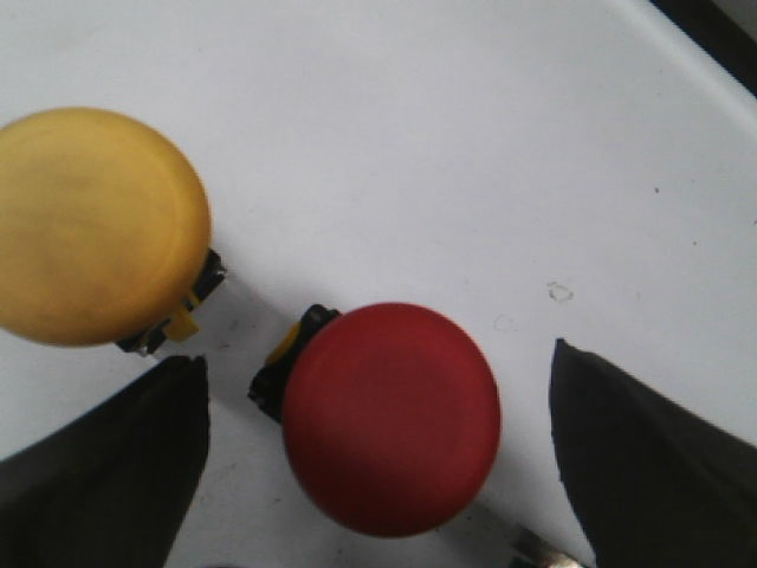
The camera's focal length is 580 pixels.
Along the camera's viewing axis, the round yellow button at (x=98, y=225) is 4 inches out.
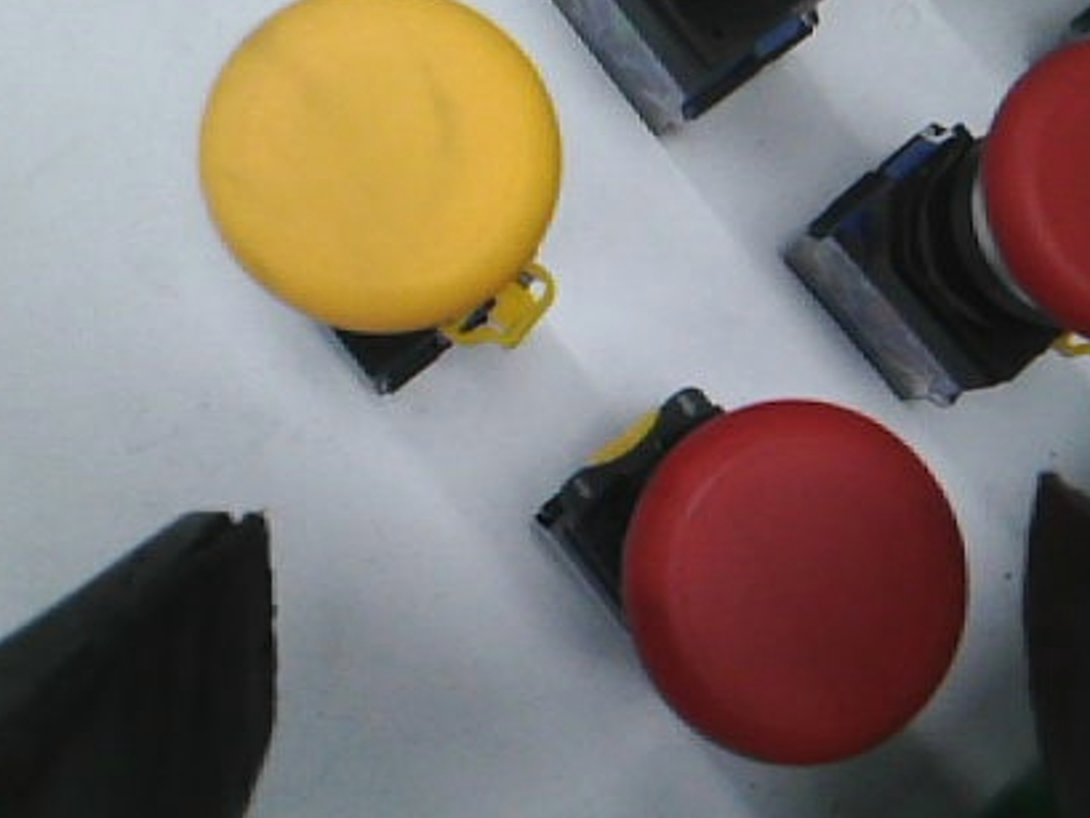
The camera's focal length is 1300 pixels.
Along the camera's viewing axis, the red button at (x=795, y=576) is 5 inches out.
